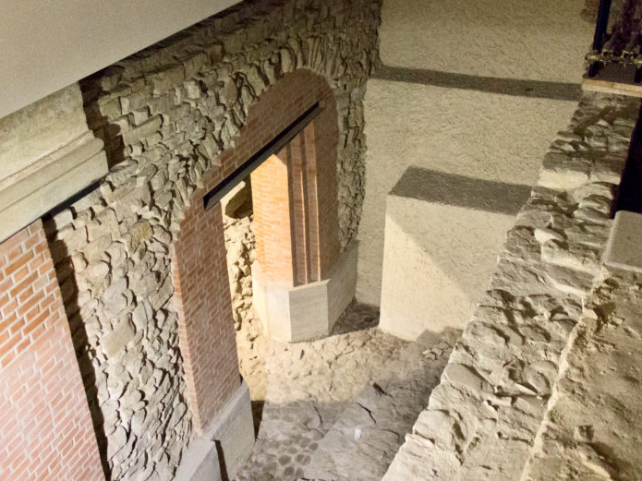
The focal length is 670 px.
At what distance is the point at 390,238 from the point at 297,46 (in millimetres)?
2083

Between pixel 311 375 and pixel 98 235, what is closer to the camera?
pixel 98 235

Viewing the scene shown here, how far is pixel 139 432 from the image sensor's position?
435cm

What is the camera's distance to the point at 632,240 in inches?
125

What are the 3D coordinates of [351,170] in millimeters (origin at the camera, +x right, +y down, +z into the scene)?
(326, -755, 7254)

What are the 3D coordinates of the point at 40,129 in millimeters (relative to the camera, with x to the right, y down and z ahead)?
(-1241, -490, 2953)

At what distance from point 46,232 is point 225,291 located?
2020 mm

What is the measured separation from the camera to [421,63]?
699cm

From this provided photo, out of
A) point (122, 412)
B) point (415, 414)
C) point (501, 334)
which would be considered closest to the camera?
point (501, 334)

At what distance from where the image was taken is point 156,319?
4.35 meters

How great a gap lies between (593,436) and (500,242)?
13.1 feet

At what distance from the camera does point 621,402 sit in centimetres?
231

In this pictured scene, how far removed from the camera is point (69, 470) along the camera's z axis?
3734 millimetres

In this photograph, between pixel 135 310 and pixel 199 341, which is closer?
pixel 135 310

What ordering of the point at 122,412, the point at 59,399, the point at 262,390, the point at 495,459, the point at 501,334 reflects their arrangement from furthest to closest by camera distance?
the point at 262,390 > the point at 122,412 > the point at 59,399 > the point at 501,334 > the point at 495,459

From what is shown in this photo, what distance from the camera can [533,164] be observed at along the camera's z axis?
255 inches

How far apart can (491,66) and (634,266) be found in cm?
413

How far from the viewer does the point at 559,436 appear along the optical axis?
2.22 m

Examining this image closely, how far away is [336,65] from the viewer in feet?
20.4

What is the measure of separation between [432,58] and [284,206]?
216cm

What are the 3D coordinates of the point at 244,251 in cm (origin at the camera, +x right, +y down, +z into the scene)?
(-89, 13, 778)

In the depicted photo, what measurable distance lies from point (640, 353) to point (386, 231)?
13.5 ft

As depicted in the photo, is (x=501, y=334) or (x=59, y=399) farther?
(x=59, y=399)
